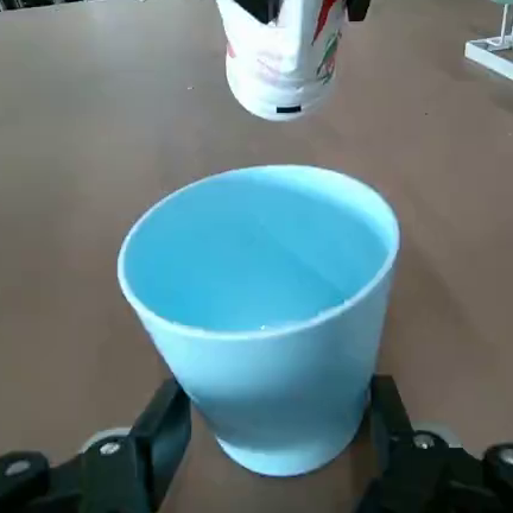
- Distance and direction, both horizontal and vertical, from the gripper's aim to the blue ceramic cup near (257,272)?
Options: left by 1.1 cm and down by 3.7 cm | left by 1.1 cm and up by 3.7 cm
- left by 1.1 cm and up by 3.7 cm
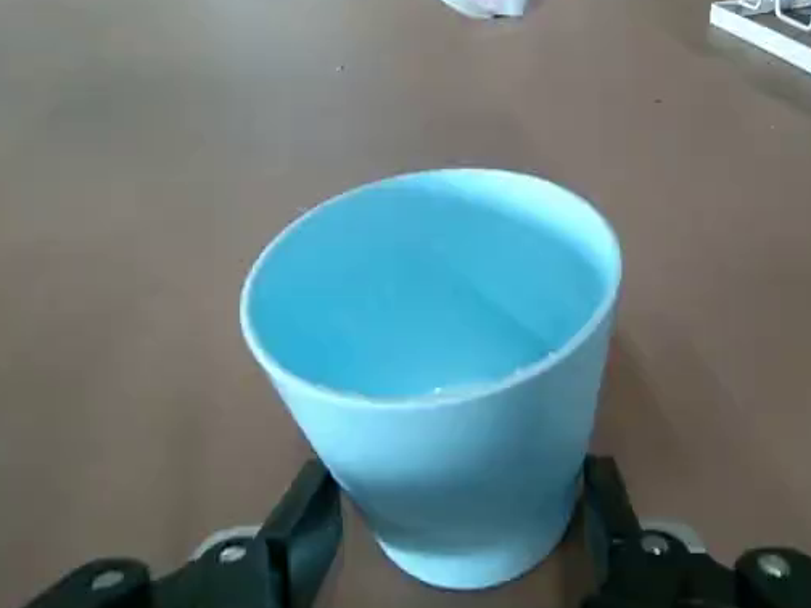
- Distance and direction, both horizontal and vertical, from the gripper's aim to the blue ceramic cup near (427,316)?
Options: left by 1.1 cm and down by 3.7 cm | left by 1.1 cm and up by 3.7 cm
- left by 1.1 cm and up by 3.7 cm
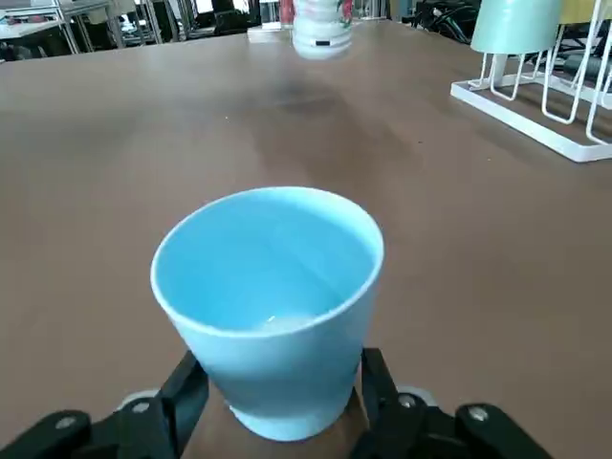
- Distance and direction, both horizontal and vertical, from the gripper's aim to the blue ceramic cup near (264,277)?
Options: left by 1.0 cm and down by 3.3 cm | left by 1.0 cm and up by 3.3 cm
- left by 1.0 cm and up by 3.3 cm
